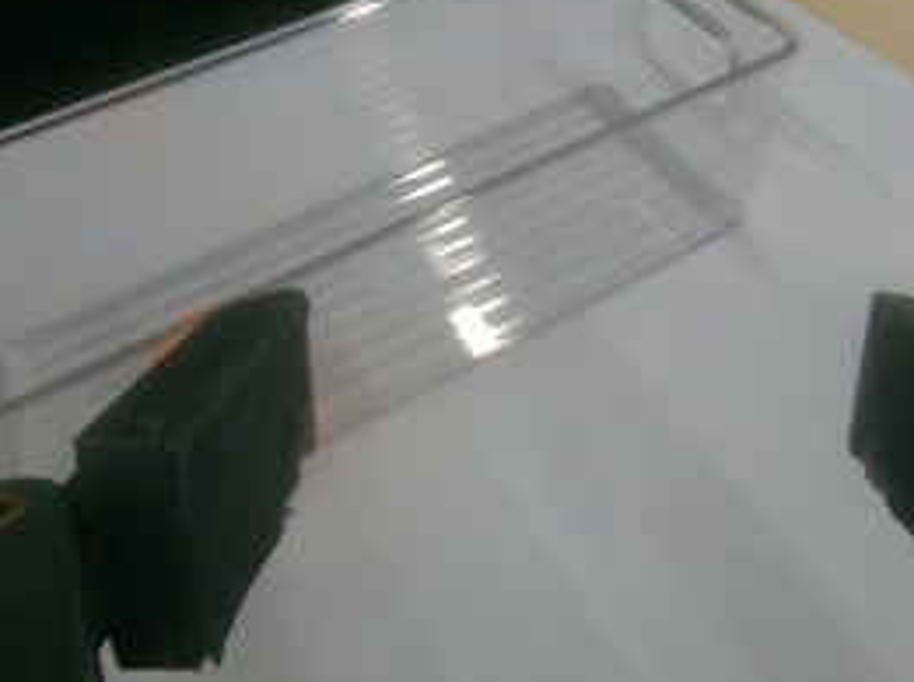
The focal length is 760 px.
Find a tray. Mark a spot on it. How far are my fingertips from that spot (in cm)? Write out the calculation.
Where the fingertips would meet: pixel (573, 327), depth ≈ 11.2 cm
Tray: pixel (474, 145), depth ≈ 30.4 cm
Forward = object depth - fingertip depth = 30.4 - 11.2 = 19.2 cm
Right of the fingertips ≈ -2.4 cm
Down from the fingertips ≈ -6.1 cm
Total distance = √(forward² + right² + down²) = √(19.2² + (-2.4)² + (-6.1)²) = 20.3 cm
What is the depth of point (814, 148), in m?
0.295
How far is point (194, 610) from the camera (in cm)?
6.7
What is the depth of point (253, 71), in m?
0.237
